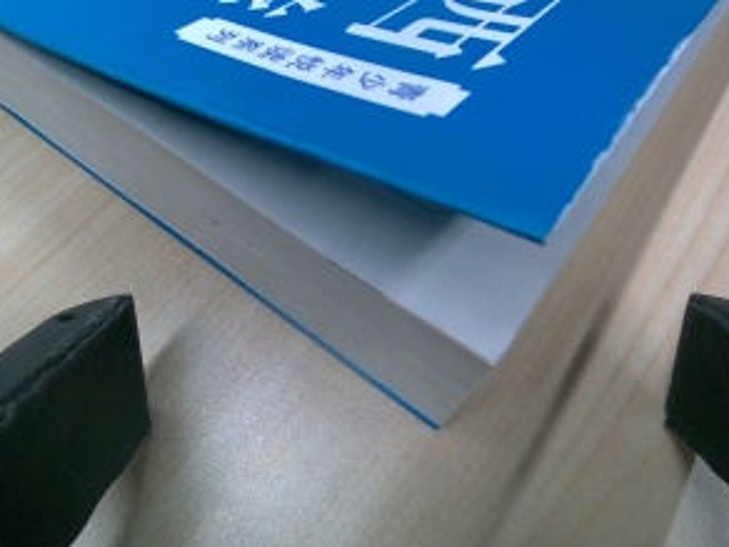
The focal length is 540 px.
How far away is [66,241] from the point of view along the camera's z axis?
0.113 m

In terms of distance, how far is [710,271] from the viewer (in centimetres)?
11.4

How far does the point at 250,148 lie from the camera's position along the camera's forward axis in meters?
0.084

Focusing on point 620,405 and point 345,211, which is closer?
point 345,211

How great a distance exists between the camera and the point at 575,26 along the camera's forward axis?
0.073 metres

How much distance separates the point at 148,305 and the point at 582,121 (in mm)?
85

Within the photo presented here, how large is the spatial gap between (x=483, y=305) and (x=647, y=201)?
2.80 inches

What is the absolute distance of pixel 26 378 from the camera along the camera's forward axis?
61 millimetres

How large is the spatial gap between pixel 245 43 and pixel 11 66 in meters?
0.060

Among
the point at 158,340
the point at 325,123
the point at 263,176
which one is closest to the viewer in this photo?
the point at 325,123

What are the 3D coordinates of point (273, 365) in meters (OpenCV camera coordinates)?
(-0.017, 0.017, 0.102)

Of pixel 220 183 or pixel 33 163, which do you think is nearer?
pixel 220 183

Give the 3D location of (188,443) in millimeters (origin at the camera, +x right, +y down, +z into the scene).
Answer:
(-31, 30, 94)

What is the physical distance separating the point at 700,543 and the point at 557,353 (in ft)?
0.124

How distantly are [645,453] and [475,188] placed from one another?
71mm

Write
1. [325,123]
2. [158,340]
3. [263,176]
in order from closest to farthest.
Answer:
[325,123] → [263,176] → [158,340]

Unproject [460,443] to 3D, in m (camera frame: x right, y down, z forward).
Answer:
(0.017, 0.030, 0.096)

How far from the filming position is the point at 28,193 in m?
0.118

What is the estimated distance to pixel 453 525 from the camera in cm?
9.0

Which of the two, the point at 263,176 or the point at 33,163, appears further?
the point at 33,163

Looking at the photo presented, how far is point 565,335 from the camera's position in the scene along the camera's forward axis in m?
0.106

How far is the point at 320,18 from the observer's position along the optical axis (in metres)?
0.081

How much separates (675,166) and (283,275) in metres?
0.096
